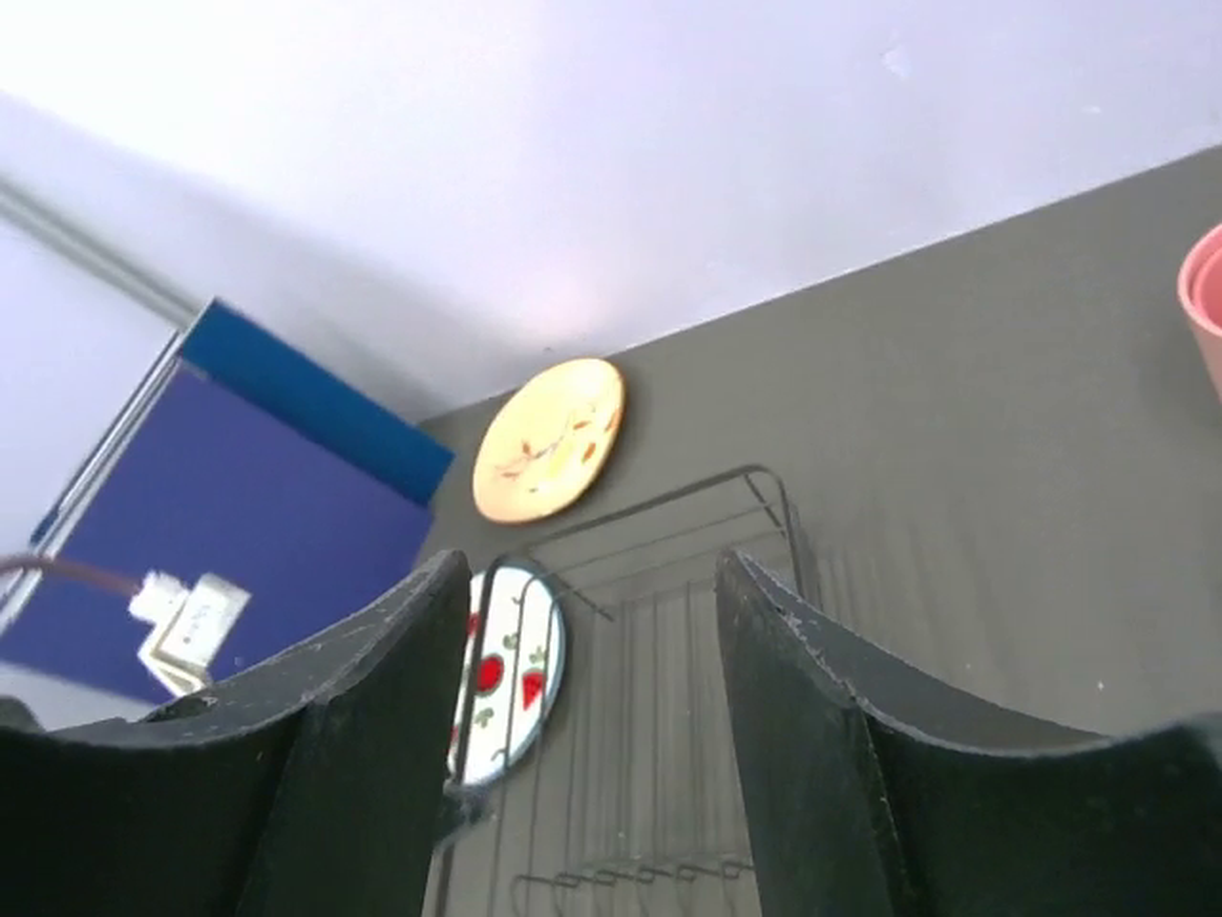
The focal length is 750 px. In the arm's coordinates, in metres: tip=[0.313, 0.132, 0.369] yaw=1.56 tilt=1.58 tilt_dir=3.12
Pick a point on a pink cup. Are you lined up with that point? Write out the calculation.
Pink cup: pixel (1198, 285)
Spot straight below the gripper: (1021, 888)
Error right in the image ≈ 0.184 m
Error up in the image ≈ 0.211 m
Image right, in the arm's axes = (cos(yaw), sin(yaw)) = (cos(1.56), sin(1.56)) = (0.011, 1.000)
Image up, in the arm's axes = (-sin(yaw), cos(yaw)) = (-1.000, 0.011)
Move = error right × image right + error up × image up = 0.184 × (0.011, 1.000) + 0.211 × (-1.000, 0.011) = (-0.209, 0.186) m
Goal = tip + move = (0.313, 0.132) + (-0.209, 0.186) = (0.104, 0.318) m
Length of the move = √((-0.209)² + 0.186²) = 0.280 m
Lined up (within 0.02 m)? 0.280 ≥ 0.02, so no
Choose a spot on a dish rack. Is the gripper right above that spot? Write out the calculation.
Dish rack: pixel (617, 816)
Spot straight below the gripper: (1021, 888)
Error right in the image ≈ -0.248 m
Error up in the image ≈ 0.076 m
Image right, in the arm's axes = (cos(yaw), sin(yaw)) = (cos(1.56), sin(1.56)) = (0.011, 1.000)
Image up, in the arm's axes = (-sin(yaw), cos(yaw)) = (-1.000, 0.011)
Move = error right × image right + error up × image up = -0.248 × (0.011, 1.000) + 0.076 × (-1.000, 0.011) = (-0.079, -0.247) m
Goal = tip + move = (0.313, 0.132) + (-0.079, -0.247) = (0.234, -0.115) m
Length of the move = √((-0.079)² + (-0.247)²) = 0.259 m
Lined up (within 0.02 m)? 0.259 ≥ 0.02, so no
